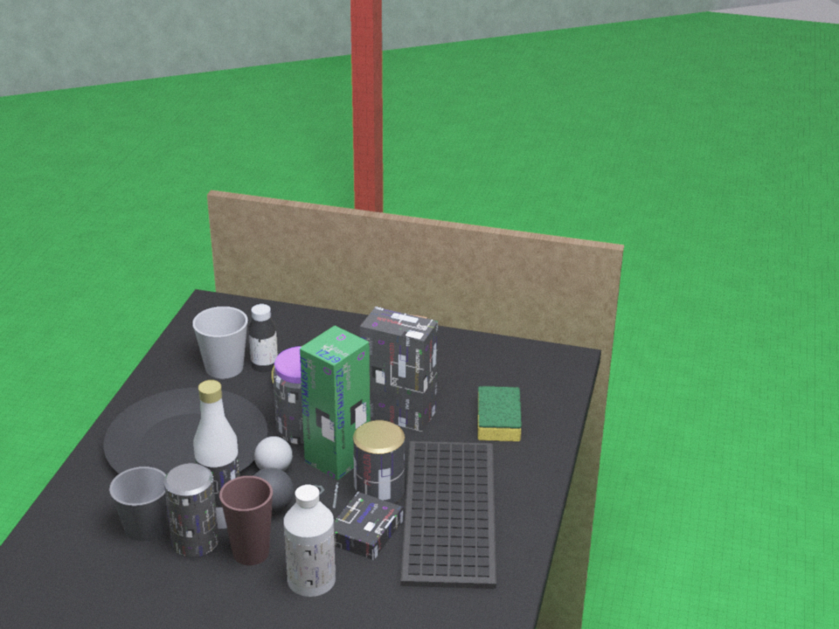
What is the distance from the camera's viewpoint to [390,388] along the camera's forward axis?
2.028m

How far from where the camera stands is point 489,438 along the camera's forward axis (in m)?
2.029

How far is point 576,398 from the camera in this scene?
212.7cm

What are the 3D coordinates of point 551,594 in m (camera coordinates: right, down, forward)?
(0.279, 0.595, 2.745)

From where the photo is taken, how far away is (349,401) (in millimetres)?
1897

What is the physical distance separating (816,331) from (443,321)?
69.23 inches

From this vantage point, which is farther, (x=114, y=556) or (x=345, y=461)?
(x=345, y=461)

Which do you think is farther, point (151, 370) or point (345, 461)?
point (151, 370)

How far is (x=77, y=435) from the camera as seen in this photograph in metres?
3.354

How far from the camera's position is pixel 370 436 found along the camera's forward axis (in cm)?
186.4

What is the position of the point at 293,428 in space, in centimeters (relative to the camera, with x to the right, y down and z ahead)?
(-19.5, 17.6, 199.8)

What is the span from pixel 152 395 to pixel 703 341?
2.074m

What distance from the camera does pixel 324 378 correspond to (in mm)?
1860

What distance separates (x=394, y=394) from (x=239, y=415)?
252mm

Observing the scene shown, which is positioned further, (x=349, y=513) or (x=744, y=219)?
(x=744, y=219)

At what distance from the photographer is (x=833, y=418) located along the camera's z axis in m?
3.446

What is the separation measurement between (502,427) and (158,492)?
53.4cm
